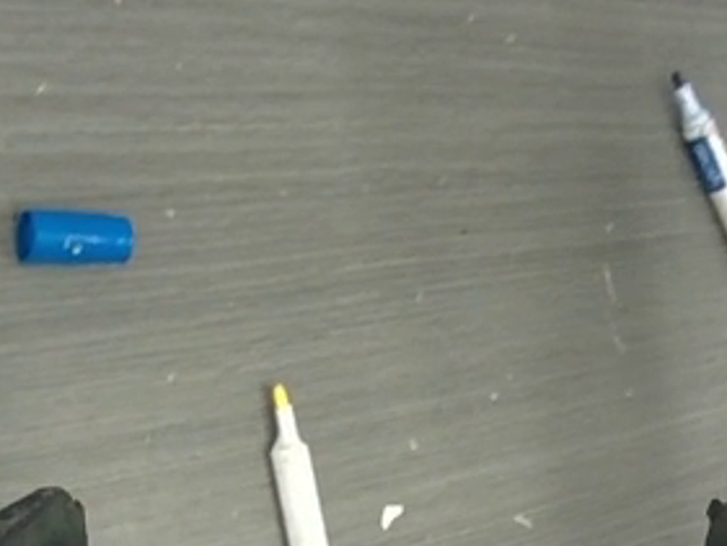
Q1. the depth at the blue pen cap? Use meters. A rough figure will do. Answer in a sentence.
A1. The blue pen cap lies at roughly 0.33 m from the camera.

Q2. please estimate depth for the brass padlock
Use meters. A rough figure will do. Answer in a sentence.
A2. This photo doesn't show any brass padlock.

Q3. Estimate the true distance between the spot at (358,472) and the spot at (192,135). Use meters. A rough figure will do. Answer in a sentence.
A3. Measured in 3D, the distance from the spot at (358,472) to the spot at (192,135) is 0.13 m.

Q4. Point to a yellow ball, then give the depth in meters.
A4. No yellow ball in view, so I can't say.

